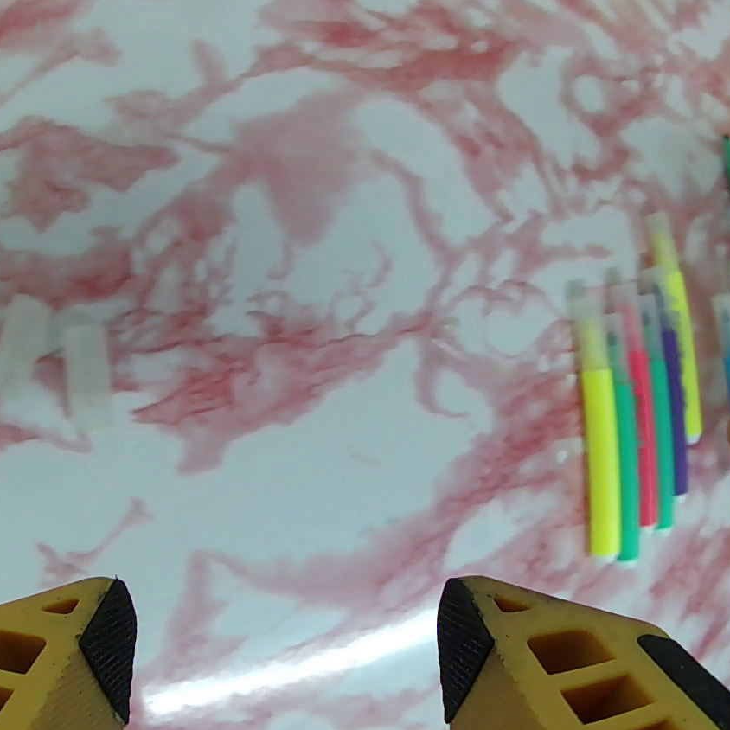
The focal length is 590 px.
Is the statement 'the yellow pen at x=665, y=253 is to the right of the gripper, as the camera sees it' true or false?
true

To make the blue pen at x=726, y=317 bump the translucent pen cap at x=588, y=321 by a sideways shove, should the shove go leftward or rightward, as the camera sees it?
leftward

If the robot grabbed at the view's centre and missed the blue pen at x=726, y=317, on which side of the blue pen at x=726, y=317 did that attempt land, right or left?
left

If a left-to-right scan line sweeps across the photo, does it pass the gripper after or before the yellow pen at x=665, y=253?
before

